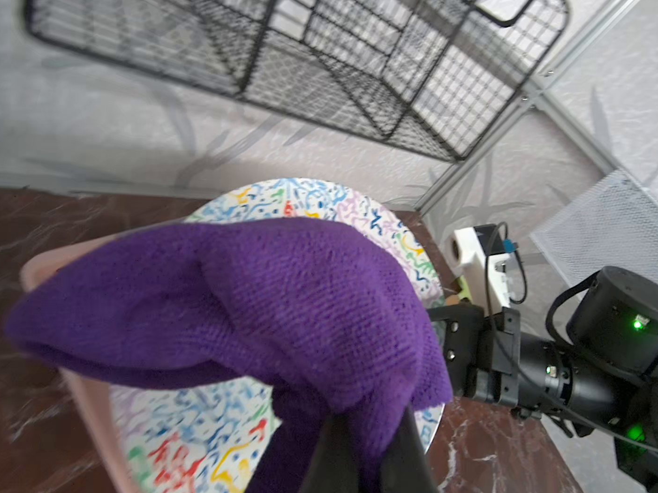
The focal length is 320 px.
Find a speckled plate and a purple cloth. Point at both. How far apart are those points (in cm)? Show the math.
Speckled plate: pixel (197, 434), depth ≈ 20.2 cm
Purple cloth: pixel (291, 274), depth ≈ 7.1 cm
Difference across the image ≈ 15.0 cm
Depth difference = 20.2 - 7.1 = 13.1 cm
Distance = sqrt(difference across the image^2 + depth difference^2) = sqrt(15.0^2 + 13.1^2) = 19.9 cm
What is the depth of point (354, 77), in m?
0.386
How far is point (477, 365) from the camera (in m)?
0.248
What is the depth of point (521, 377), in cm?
24.4
